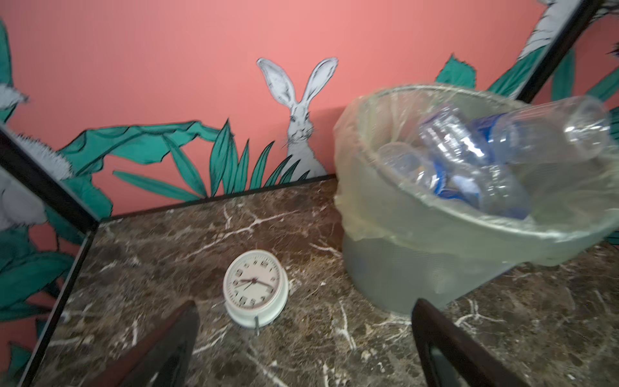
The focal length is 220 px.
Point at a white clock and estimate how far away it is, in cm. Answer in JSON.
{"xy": [256, 286], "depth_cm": 37.2}
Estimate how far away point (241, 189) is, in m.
0.603
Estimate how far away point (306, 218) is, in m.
0.521
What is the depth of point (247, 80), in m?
0.434
